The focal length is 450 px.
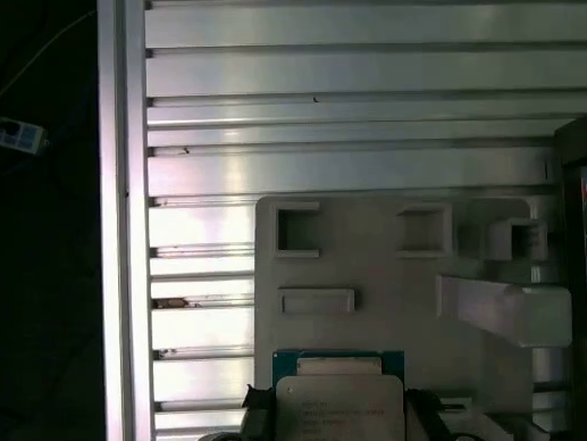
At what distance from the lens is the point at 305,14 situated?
366 mm

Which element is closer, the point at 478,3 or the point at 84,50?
the point at 478,3

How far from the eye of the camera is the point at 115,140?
1.170ft

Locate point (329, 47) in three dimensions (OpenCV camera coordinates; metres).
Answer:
(0.030, -0.140, 0.366)

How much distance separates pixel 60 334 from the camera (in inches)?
44.80

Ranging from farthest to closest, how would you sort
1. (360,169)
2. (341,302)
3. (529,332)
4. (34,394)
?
(34,394) → (360,169) → (341,302) → (529,332)

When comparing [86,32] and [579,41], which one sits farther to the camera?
[86,32]

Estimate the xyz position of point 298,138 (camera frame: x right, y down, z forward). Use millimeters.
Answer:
(4, -65, 359)

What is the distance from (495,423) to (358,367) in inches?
9.06

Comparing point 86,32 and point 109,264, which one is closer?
point 109,264

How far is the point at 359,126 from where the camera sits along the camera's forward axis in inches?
14.15

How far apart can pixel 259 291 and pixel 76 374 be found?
0.999 metres

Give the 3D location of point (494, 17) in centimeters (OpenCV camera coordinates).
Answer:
(16.5, -16.6, 36.5)

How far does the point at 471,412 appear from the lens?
0.337m

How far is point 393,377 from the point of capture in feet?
0.488

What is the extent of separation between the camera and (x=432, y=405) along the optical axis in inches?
5.41

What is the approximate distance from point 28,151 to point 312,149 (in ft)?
3.469

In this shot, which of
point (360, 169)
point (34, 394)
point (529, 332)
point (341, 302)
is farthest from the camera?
point (34, 394)

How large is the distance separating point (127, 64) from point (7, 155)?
99.7 centimetres

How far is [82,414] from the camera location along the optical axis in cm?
112.3

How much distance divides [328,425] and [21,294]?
4.017ft

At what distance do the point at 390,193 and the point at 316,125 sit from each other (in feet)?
0.262

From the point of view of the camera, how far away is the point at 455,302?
311 mm
